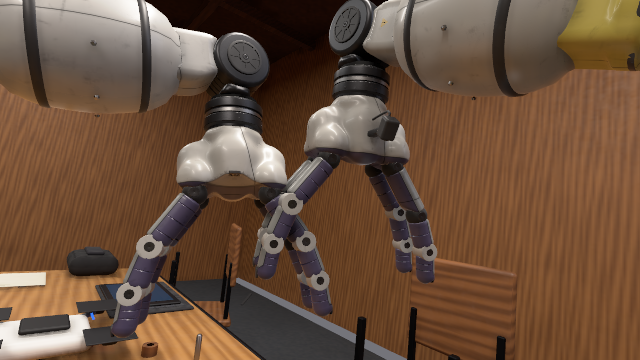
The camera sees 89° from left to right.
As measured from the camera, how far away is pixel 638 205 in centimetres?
205.6

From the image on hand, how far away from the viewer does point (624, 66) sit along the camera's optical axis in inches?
10.48

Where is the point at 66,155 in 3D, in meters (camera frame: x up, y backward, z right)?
(0.327, -4.324, -3.382)

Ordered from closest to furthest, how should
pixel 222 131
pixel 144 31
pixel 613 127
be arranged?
pixel 144 31 → pixel 222 131 → pixel 613 127

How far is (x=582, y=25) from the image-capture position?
0.262 meters

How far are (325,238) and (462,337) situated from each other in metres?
2.908

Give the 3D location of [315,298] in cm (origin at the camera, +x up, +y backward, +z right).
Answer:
(-15.6, -42.6, -0.6)

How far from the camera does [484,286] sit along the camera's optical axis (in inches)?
53.60

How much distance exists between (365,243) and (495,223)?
1442 mm

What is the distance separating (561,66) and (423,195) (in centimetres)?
306.5

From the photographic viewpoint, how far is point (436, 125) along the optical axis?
10.629ft

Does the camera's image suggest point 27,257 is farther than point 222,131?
Yes

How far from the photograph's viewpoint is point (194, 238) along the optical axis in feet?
17.670

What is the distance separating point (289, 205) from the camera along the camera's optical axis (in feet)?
1.340

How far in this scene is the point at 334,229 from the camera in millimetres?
4150

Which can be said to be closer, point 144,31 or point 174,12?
point 144,31

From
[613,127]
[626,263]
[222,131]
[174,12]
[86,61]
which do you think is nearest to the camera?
[86,61]

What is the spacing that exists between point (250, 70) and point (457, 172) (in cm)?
289.0

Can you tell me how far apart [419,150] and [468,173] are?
583 millimetres

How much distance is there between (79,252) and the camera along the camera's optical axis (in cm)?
225.5

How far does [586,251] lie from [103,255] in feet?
10.870

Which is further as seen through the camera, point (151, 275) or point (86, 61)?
point (151, 275)

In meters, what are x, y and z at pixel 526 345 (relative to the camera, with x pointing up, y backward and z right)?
(-1.227, -2.403, 1.531)
